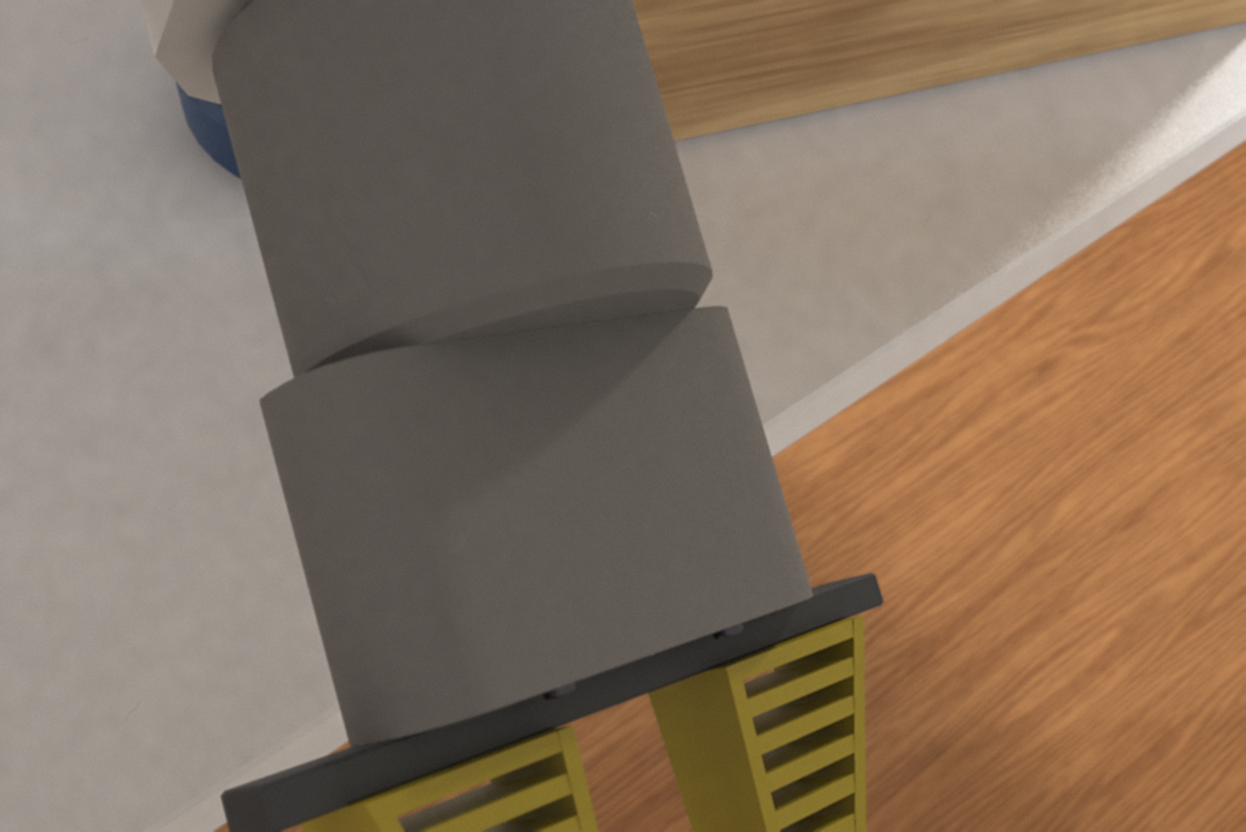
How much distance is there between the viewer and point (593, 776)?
3.924 ft

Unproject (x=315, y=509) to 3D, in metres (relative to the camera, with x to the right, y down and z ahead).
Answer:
(-0.041, 0.012, 0.193)

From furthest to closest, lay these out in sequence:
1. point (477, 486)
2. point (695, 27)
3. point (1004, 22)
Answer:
point (1004, 22) > point (695, 27) > point (477, 486)

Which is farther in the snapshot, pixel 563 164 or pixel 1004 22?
pixel 1004 22

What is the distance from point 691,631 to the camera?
0.698ft

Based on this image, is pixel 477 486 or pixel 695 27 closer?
pixel 477 486

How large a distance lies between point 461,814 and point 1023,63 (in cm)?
54.3

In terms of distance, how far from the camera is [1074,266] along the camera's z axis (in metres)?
1.544

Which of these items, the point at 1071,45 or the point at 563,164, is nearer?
the point at 563,164

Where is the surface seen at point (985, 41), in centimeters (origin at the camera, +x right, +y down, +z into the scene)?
(15.7, -16.2, 62.6)

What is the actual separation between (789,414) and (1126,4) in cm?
25.9

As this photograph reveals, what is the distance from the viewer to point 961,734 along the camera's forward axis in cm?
124.0

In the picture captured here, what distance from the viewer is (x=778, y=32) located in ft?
1.895

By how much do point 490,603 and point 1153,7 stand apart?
560mm

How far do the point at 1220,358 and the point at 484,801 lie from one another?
1.444 meters

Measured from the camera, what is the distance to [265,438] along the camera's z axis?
518mm

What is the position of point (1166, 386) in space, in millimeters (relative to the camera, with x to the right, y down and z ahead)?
(549, -30, 1464)

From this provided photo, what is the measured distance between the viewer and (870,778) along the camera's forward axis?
47.71 inches

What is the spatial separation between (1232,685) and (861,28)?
2.989 feet

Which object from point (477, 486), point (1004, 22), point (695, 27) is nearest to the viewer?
point (477, 486)

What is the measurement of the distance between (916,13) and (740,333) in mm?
158

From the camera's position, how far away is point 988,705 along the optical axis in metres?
1.256

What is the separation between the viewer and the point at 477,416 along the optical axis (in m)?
0.198
